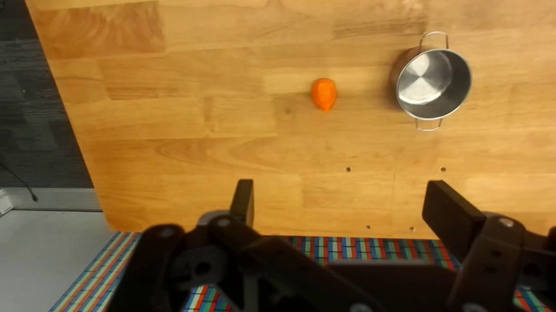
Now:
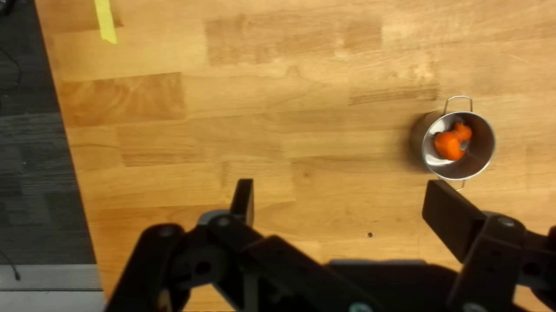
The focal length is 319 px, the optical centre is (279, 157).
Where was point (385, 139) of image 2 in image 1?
[367, 76]
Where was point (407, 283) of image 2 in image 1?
on the gripper
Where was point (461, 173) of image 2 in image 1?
[437, 113]
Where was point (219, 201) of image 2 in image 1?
[204, 135]
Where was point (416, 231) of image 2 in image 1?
[393, 167]
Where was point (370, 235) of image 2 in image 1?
[348, 169]
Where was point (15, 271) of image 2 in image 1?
[32, 193]
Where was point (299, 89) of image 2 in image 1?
[281, 21]
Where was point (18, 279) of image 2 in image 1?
[35, 200]
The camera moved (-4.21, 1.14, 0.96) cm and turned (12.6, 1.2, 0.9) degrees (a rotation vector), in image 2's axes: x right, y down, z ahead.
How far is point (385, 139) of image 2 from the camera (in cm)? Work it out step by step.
In image 1: (367, 76)
Lens distortion: small
Without the rotation = (367, 76) rotated by (-12.6, -1.2, -0.9) degrees = (357, 147)
Disparity in x = 357 − 385 = -28 px
Pixels from centre = 357 − 279 = 78 px
Depth = (focal length × move right − pixels from centre × move ahead) / disparity = (319 × (-4.21) − 78 × 0.96) / (-28) = (-1342.99 − 74.88) / (-28) = -1417.87 / (-28) = 50.6 cm
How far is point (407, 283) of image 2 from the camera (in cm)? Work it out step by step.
In image 1: it moves with the camera, so can't triangulate
Depth ≈ 8.8 cm
